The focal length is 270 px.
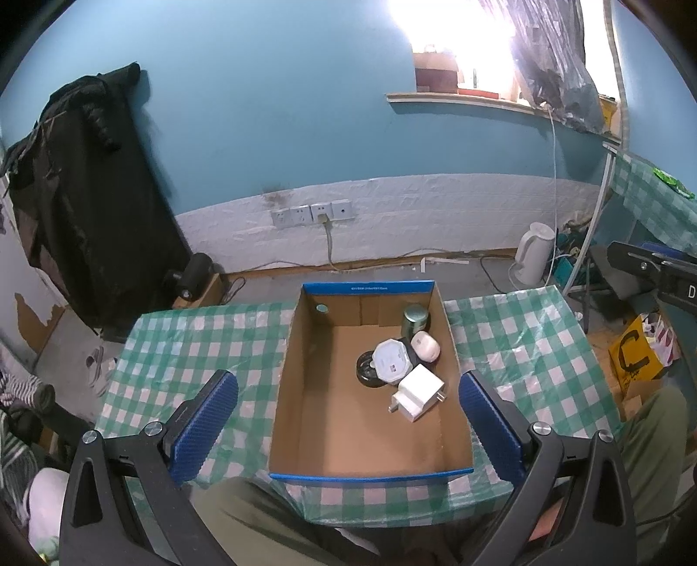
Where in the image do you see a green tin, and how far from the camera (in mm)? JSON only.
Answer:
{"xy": [414, 317], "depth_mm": 447}

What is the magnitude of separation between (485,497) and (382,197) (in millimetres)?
1008

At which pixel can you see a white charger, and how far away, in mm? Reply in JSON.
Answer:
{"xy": [418, 399], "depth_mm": 350}

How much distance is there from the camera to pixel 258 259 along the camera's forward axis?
4.090 ft

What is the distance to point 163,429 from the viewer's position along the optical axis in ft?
0.206

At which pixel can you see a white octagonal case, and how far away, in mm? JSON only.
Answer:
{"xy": [391, 361], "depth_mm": 393}

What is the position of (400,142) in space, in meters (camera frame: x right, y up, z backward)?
(0.190, 0.541, -0.842)

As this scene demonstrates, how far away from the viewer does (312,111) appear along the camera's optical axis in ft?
2.529

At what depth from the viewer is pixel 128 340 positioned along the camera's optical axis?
0.568 m

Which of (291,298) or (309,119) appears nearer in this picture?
(309,119)

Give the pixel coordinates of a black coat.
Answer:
(87, 196)

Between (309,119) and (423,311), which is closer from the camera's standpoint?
(423,311)

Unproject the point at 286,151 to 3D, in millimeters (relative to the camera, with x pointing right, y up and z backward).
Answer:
(-227, 529, -881)

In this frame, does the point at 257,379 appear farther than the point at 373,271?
No

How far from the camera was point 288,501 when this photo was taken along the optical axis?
0.296 meters

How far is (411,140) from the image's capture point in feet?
2.729

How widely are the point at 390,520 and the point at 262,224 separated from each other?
113.0 cm

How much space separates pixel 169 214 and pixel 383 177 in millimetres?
995

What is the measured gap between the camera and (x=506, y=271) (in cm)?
109.5

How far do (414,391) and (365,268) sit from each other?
922mm

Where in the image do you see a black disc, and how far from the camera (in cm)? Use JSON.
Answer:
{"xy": [364, 370], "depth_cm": 42.3}

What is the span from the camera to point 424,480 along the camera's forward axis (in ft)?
0.935

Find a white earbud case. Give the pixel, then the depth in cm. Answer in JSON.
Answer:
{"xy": [426, 345], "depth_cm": 40.1}
